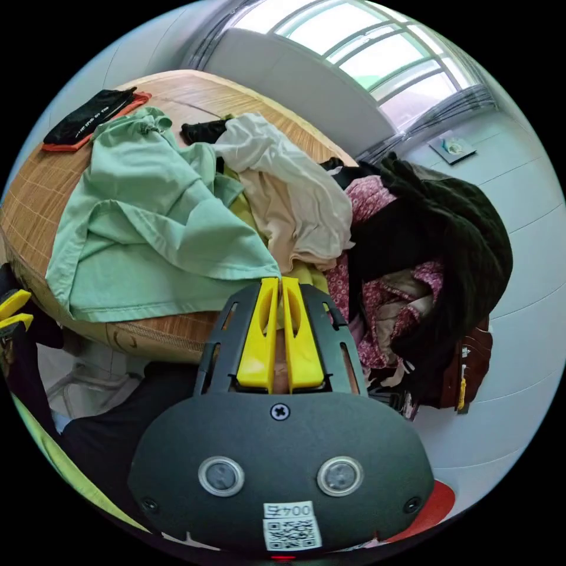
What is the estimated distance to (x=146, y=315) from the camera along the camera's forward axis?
0.708ft

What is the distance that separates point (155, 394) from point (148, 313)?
6.00 inches

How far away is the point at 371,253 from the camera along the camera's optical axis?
15.68 inches

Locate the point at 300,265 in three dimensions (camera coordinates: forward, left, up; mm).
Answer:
(389, -38, 51)

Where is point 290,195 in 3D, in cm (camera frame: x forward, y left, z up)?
(39.4, -1.6, 23.8)

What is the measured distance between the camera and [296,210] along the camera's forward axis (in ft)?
1.345

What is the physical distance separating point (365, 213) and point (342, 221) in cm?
9.0

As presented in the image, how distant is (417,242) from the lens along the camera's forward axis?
0.337m

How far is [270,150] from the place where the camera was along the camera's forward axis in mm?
340

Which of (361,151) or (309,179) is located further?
(361,151)

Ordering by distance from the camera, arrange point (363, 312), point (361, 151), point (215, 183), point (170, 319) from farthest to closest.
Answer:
point (361, 151), point (363, 312), point (215, 183), point (170, 319)

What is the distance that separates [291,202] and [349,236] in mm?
178

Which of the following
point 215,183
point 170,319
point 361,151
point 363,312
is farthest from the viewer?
point 361,151

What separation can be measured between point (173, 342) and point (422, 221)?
0.606 metres

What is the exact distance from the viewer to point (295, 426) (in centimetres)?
4.1

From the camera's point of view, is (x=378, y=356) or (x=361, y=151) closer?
(x=378, y=356)

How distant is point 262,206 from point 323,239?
0.174 m

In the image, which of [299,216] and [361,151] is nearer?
[299,216]

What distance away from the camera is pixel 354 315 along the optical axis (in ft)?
1.583

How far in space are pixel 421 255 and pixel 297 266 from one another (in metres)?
0.331

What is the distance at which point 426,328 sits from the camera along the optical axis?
1.015 feet

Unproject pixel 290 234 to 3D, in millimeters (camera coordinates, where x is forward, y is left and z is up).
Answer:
(417, -17, 136)

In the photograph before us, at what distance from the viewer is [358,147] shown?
1611mm
